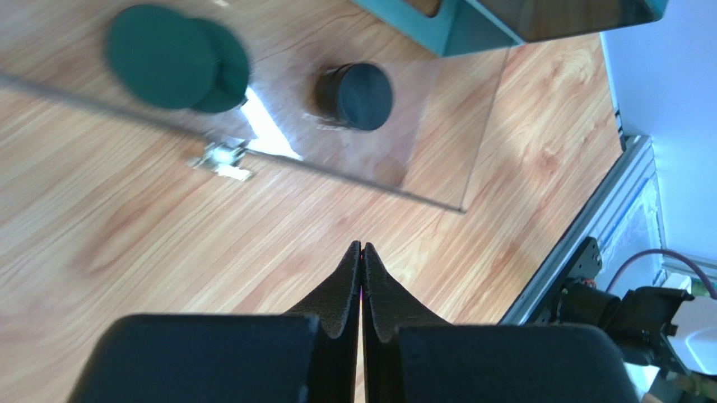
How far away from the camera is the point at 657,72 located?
499mm

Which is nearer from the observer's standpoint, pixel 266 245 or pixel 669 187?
pixel 266 245

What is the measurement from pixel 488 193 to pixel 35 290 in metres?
0.372

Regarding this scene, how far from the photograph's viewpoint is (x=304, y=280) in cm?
28.5

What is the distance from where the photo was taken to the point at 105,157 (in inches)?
7.90

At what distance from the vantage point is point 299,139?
26.1 centimetres

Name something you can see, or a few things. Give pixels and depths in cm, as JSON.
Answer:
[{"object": "black round jar", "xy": [358, 95], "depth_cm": 24.1}]

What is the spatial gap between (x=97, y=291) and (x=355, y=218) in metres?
0.179

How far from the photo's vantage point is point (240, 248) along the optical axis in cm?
25.2

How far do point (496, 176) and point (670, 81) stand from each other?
0.333 metres

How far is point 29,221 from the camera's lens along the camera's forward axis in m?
0.188

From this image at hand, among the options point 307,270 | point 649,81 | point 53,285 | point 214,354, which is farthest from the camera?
point 649,81

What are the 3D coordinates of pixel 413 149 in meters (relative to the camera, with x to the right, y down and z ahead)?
(0.044, -0.049, 0.321)

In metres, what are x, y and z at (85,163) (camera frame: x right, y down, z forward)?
(-0.152, -0.023, 0.196)

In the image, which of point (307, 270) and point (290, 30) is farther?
point (307, 270)

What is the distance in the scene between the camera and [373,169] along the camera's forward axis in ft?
0.988

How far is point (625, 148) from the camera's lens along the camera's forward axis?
574mm

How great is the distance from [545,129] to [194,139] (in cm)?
37.9
